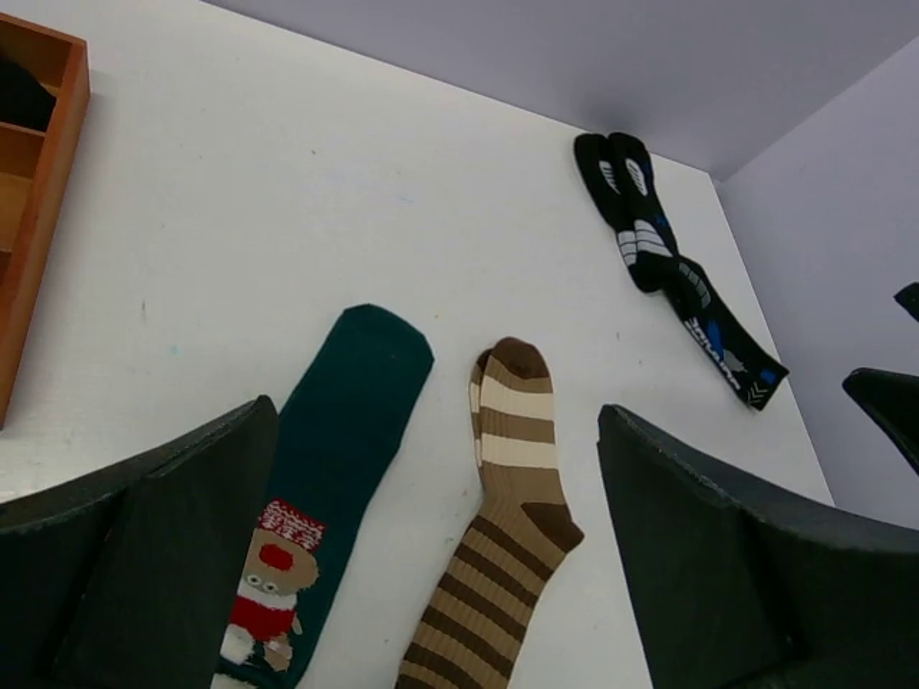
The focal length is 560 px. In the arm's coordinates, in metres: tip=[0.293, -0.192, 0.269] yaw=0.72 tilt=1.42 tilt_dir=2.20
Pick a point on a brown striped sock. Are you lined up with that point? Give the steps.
Brown striped sock: pixel (467, 642)
Where the gripper would land if it went straight down: (240, 551)
Gap right in the picture ~ 0.156 m
Gap up in the picture ~ -0.046 m
Picture right, in the arm's axes = (cos(yaw), sin(yaw)) = (cos(0.72), sin(0.72)) = (0.752, 0.659)
Picture up, in the arm's axes = (-sin(yaw), cos(yaw)) = (-0.659, 0.752)
Move = gap right * picture right + gap up * picture up = 0.156 * (0.752, 0.659) + (-0.046) * (-0.659, 0.752) = (0.148, 0.068) m
Target = tip + move = (0.293, -0.192) + (0.148, 0.068) = (0.441, -0.124) m
Distance to move = sqrt(0.148**2 + 0.068**2) = 0.163 m
Lined up (within 0.02 m)? 0.163 >= 0.02, so no
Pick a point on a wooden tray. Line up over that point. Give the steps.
Wooden tray: pixel (36, 158)
Where the gripper would land if it went straight down: (240, 551)
Gap right in the picture ~ -0.175 m
Gap up in the picture ~ 0.216 m
Picture right, in the arm's axes = (cos(yaw), sin(yaw)) = (cos(0.72), sin(0.72)) = (0.752, 0.659)
Picture up, in the arm's axes = (-sin(yaw), cos(yaw)) = (-0.659, 0.752)
Move = gap right * picture right + gap up * picture up = -0.175 * (0.752, 0.659) + 0.216 * (-0.659, 0.752) = (-0.274, 0.047) m
Target = tip + move = (0.293, -0.192) + (-0.274, 0.047) = (0.019, -0.145) m
Distance to move = sqrt((-0.274)**2 + 0.047**2) = 0.278 m
Lined up already (within 0.02 m)? 0.278 >= 0.02, so no
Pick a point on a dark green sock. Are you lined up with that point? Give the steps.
Dark green sock: pixel (346, 415)
Where the gripper would land if it went straight down: (240, 551)
Gap right in the picture ~ 0.053 m
Gap up in the picture ~ 0.096 m
Picture right, in the arm's axes = (cos(yaw), sin(yaw)) = (cos(0.72), sin(0.72)) = (0.752, 0.659)
Picture up, in the arm's axes = (-sin(yaw), cos(yaw)) = (-0.659, 0.752)
Move = gap right * picture right + gap up * picture up = 0.053 * (0.752, 0.659) + 0.096 * (-0.659, 0.752) = (-0.023, 0.107) m
Target = tip + move = (0.293, -0.192) + (-0.023, 0.107) = (0.270, -0.085) m
Distance to move = sqrt((-0.023)**2 + 0.107**2) = 0.109 m
Lined up (within 0.02 m)? 0.109 >= 0.02, so no
